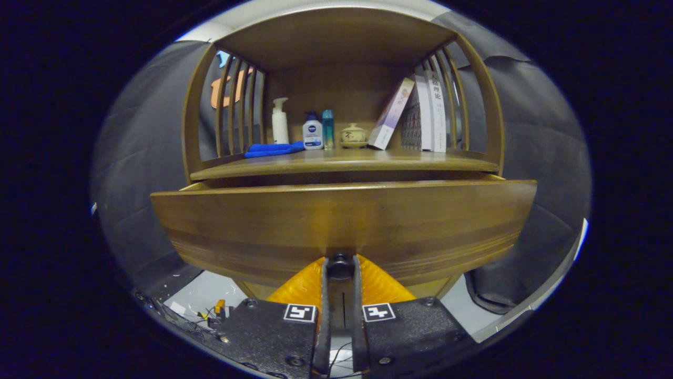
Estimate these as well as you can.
The vector from pixel x=264, y=270 to the partly open drawer at pixel x=342, y=221 has a length of 11.8 centimeters.
In camera coordinates, pixel x=264, y=270 has a depth of 15.7 centimeters.
The range from the camera to the partly open drawer at pixel x=342, y=221 is 13.3 centimeters.
